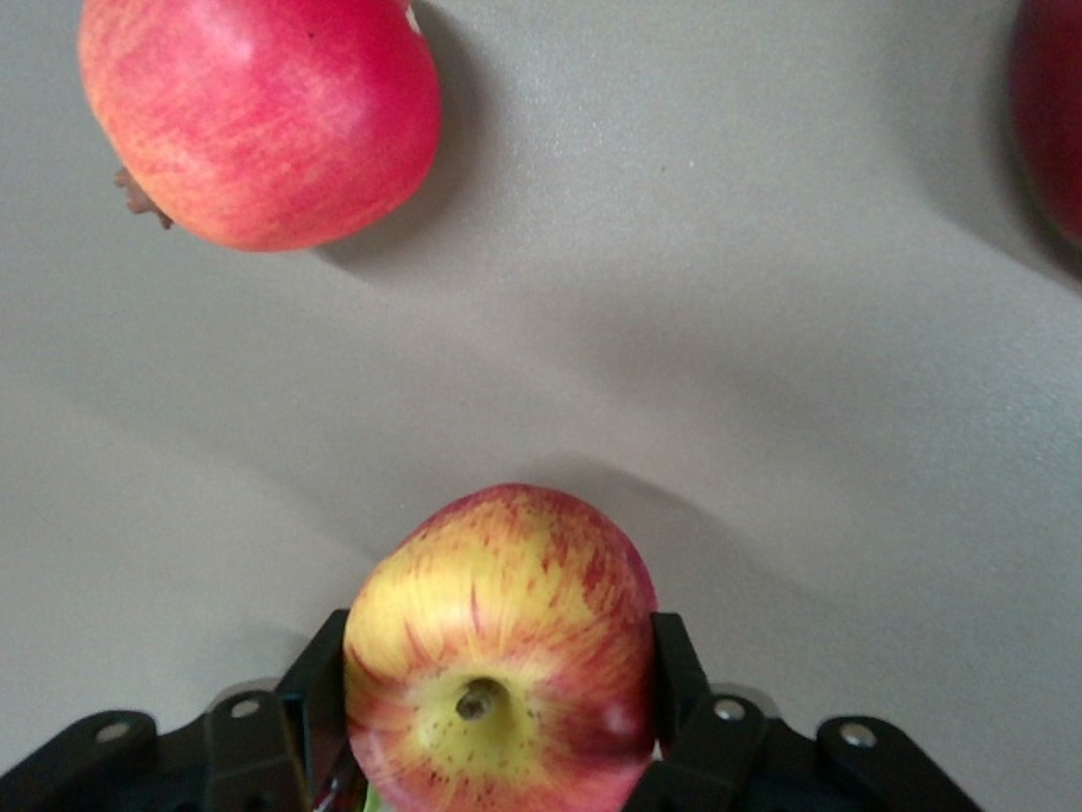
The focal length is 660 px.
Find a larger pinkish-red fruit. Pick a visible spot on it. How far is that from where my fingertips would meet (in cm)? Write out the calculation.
Where the fingertips would meet: pixel (505, 661), depth ≈ 16.4 cm
Larger pinkish-red fruit: pixel (257, 114), depth ≈ 13.1 cm
Ahead = object depth − fingertip depth = 13.1 − 16.4 = -3.3 cm
Right of the fingertips ≈ -4.8 cm
Down from the fingertips ≈ -12.2 cm
Total distance = √(ahead² + right² + down²) = √((-3.3)² + (-4.8)² + (-12.2)²) = 13.5 cm
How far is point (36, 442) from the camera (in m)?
0.246
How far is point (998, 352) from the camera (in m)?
0.176
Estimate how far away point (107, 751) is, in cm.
9.8
